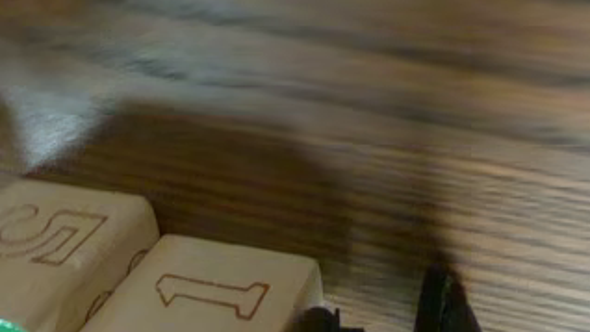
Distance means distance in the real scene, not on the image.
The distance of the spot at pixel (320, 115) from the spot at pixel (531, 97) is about 3 cm.
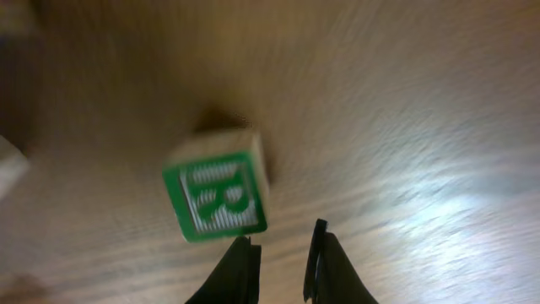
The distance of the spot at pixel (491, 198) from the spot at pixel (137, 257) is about 16 cm.
